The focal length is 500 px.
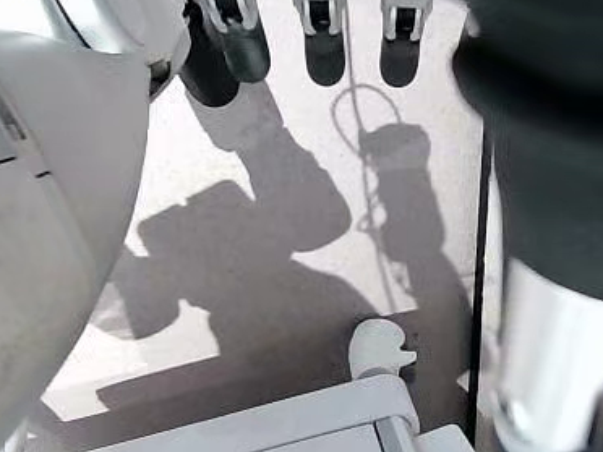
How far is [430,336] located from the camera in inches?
32.99

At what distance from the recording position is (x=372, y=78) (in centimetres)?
69.0

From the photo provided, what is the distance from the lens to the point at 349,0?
654 millimetres

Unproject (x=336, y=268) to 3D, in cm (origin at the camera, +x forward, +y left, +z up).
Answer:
(78.0, -5.4, -6.5)

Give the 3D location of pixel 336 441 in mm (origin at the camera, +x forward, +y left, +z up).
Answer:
(644, -45, -275)

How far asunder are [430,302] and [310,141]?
0.335 metres

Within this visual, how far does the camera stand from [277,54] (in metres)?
0.669

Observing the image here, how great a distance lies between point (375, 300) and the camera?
806 mm

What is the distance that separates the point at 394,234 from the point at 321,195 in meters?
0.133

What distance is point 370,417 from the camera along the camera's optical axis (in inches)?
26.46

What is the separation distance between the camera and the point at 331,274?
78.4 centimetres

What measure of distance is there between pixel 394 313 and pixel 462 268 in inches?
5.29

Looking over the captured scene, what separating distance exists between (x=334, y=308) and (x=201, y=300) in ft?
0.678

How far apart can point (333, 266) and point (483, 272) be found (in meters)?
0.254

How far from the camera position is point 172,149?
2.301 ft

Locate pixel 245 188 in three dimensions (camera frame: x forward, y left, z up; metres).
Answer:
(0.727, 0.081, 0.055)

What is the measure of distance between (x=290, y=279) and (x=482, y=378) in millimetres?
393

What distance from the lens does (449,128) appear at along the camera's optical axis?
0.722m
